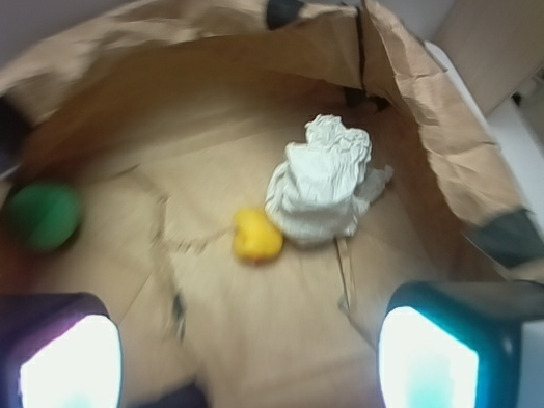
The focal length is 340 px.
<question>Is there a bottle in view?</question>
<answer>no</answer>
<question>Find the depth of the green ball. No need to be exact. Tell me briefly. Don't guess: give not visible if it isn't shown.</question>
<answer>Somewhere near 17 cm.</answer>
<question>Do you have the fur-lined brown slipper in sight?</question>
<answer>no</answer>
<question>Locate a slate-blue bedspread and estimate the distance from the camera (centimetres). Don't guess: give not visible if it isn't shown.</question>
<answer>not visible</answer>
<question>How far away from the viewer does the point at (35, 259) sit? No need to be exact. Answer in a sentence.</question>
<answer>I'd say 18 cm.</answer>
